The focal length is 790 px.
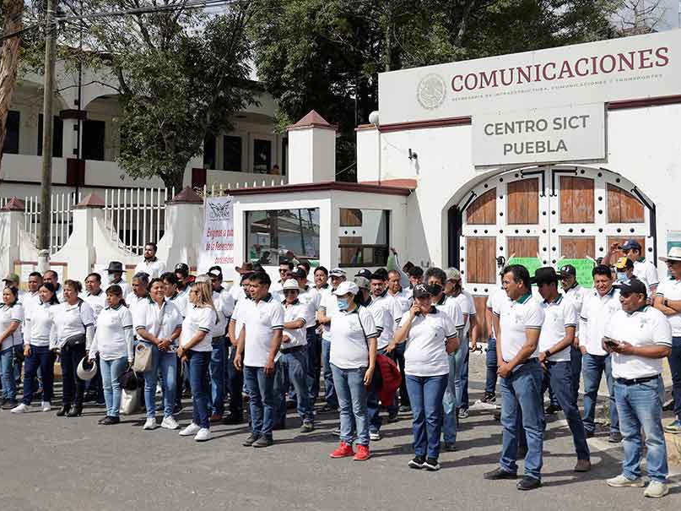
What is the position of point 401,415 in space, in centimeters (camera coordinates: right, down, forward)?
(71, 186, 913)

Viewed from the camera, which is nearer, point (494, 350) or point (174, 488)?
point (174, 488)

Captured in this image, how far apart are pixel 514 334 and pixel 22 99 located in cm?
2497

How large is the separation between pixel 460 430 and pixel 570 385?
187 cm

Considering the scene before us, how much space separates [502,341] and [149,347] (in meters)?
4.14

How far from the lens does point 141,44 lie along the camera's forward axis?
73.4 ft

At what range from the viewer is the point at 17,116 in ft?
90.2

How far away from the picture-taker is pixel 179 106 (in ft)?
71.4

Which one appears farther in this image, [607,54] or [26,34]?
[26,34]

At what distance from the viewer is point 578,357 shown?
8.44 meters

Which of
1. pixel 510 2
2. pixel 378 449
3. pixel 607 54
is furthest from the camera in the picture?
pixel 510 2

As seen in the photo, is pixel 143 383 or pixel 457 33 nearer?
pixel 143 383

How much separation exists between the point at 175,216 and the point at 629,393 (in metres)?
11.3

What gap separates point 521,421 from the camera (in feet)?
22.3

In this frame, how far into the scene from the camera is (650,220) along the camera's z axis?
12.6 meters

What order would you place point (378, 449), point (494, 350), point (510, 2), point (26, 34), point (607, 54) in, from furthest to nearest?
point (510, 2)
point (26, 34)
point (607, 54)
point (494, 350)
point (378, 449)

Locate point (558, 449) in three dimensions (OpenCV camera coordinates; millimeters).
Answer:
(2076, 1851, 7481)

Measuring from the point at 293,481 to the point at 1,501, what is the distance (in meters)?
2.20

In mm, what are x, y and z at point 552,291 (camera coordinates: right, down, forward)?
(1858, 318, 6881)

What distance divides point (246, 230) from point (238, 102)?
9992 mm

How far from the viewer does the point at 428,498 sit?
595cm

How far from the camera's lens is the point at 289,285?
8.11 metres

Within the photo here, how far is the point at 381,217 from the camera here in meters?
14.6
